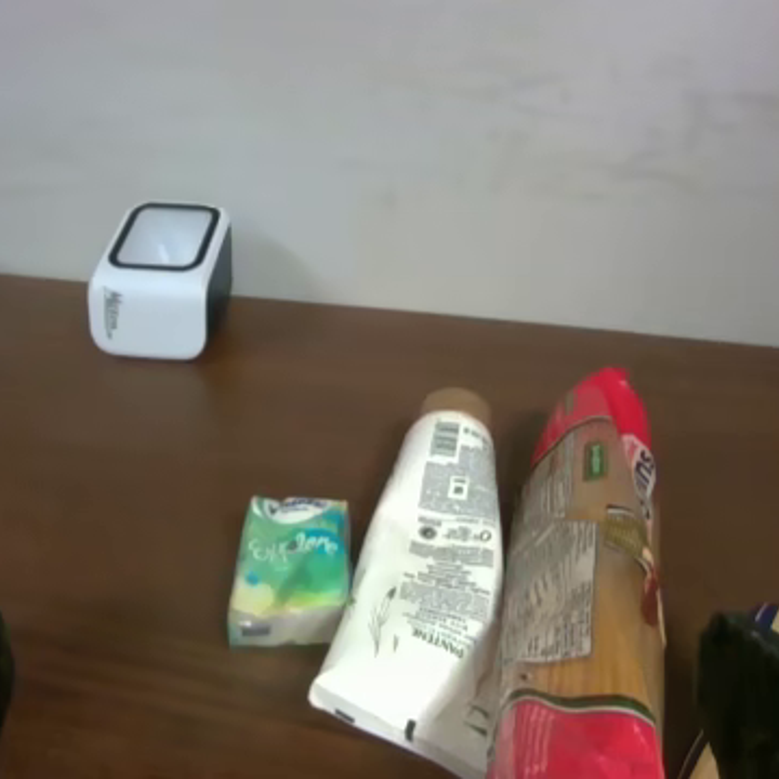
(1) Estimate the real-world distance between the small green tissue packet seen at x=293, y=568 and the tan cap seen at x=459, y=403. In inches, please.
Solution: That's roughly 5.5 inches.
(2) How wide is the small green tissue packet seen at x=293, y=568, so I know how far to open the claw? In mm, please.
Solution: Something like 49 millimetres.
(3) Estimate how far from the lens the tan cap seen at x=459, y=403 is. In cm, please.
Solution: Around 39.1 centimetres.
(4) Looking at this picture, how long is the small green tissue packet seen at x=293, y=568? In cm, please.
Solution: Around 7.0 centimetres, longest side.
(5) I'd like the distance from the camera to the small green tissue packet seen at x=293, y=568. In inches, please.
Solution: Depth: 12.0 inches.
